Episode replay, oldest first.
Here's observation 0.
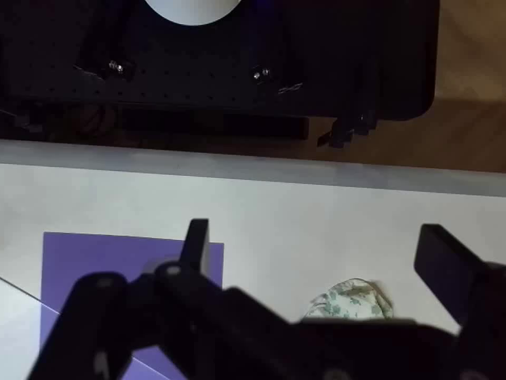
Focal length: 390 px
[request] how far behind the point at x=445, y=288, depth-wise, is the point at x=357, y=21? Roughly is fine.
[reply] 420 millimetres
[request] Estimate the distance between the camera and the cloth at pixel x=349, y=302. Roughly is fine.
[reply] 533 millimetres
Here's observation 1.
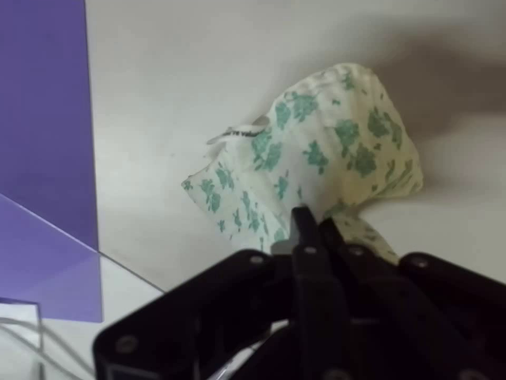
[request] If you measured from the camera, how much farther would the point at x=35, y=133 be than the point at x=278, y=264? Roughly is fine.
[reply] 242 millimetres
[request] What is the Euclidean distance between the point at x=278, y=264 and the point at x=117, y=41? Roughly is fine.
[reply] 298 millimetres
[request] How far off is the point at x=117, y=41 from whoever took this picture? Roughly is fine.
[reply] 344 millimetres
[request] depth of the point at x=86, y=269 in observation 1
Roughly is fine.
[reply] 406 millimetres
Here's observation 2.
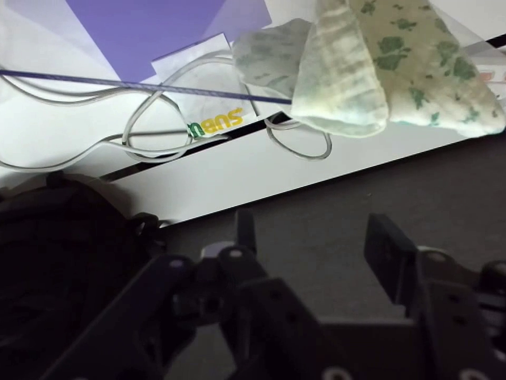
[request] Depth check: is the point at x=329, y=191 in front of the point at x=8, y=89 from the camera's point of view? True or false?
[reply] false
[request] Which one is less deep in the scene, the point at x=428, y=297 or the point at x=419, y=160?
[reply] the point at x=428, y=297
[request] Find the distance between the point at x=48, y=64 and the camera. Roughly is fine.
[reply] 608 millimetres
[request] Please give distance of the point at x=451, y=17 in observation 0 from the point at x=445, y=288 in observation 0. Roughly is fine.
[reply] 1647 millimetres
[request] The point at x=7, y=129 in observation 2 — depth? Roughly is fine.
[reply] 689 millimetres
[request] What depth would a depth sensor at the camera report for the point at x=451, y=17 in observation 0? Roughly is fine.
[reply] 1478 millimetres
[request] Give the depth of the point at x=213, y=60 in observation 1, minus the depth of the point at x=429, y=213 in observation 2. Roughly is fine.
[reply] -305 millimetres
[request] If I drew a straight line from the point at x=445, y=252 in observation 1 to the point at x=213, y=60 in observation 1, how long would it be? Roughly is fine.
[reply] 289 millimetres
